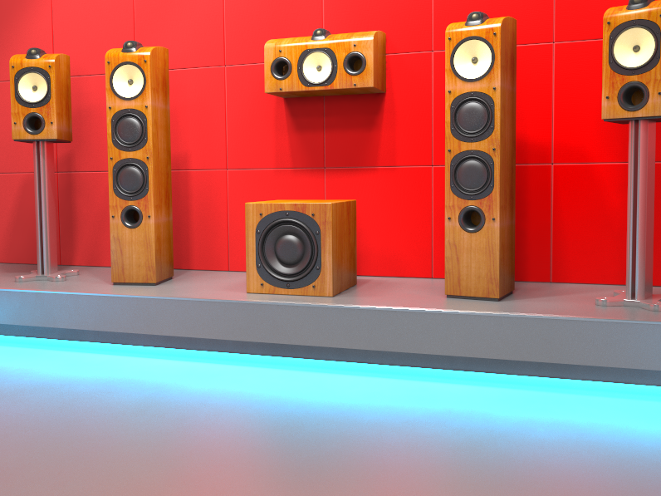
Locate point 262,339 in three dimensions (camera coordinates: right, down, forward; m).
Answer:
(-0.25, 0.34, 2.72)

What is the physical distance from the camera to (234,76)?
3510 mm

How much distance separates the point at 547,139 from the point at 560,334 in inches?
40.5

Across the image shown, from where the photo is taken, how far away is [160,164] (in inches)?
125

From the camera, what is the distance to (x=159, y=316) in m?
2.85

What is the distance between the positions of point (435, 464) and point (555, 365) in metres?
0.95

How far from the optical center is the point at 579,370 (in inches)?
102

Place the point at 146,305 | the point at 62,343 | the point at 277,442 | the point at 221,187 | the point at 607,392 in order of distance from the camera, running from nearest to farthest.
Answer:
the point at 277,442 → the point at 607,392 → the point at 146,305 → the point at 62,343 → the point at 221,187

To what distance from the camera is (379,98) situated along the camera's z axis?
3.31 m

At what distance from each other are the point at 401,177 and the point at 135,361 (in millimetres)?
1398

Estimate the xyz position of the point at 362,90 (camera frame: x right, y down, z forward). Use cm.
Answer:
(14, -69, 322)

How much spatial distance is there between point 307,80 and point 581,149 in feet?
3.87

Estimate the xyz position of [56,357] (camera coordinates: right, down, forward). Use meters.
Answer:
(-1.10, 0.44, 2.91)

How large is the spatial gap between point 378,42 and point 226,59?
2.62 feet

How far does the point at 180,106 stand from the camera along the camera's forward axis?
11.8ft

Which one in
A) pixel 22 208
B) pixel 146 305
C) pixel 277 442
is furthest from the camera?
pixel 22 208

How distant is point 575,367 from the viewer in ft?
8.52

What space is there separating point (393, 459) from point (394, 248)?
1.58 m

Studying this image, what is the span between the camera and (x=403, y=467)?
5.96 ft

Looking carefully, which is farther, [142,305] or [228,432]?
[142,305]

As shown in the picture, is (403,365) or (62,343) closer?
(403,365)

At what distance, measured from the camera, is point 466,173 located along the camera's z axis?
106 inches

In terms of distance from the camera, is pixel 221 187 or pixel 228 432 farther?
pixel 221 187
